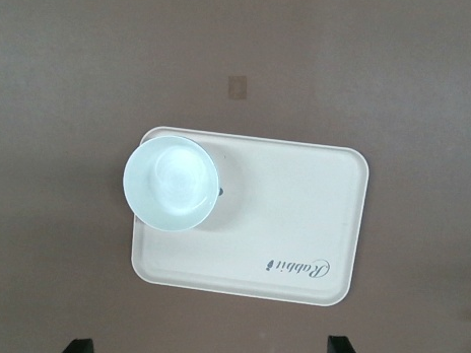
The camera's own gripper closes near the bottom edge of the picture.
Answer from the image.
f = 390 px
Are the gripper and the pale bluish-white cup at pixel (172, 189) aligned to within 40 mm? no
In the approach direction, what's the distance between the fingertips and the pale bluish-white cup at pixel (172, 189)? 36.8 cm ahead.
